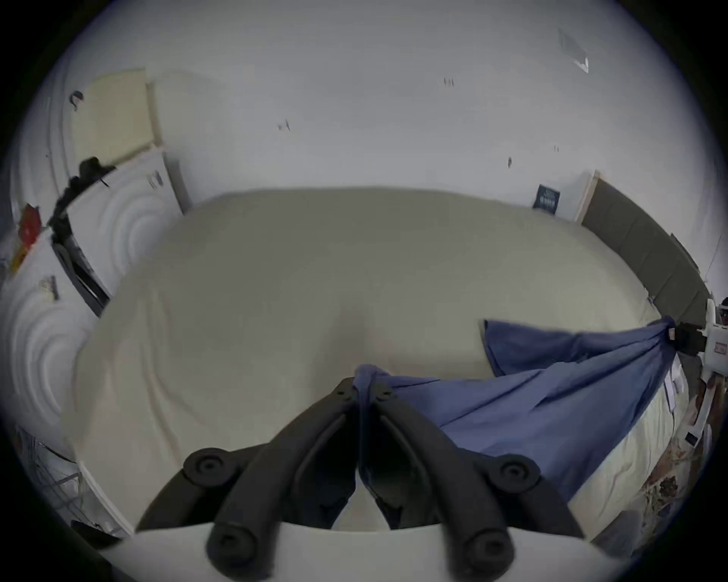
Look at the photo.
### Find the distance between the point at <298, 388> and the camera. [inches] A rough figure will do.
10

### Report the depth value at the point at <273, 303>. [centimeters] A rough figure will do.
35

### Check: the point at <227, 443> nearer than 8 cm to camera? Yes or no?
no

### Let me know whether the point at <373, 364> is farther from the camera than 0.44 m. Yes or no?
no

